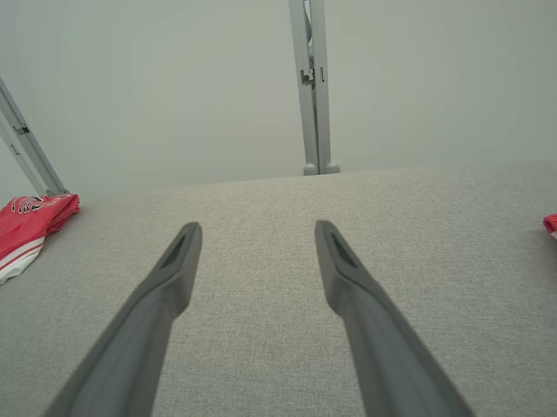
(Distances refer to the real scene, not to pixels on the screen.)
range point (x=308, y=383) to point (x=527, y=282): 0.222 m
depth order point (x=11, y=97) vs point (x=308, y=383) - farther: point (x=11, y=97)
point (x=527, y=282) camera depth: 0.279 m
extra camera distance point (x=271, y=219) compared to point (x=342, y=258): 0.320 m
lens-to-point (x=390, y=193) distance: 0.436 m
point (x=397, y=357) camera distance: 0.063 m
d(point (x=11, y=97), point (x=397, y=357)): 1.316 m
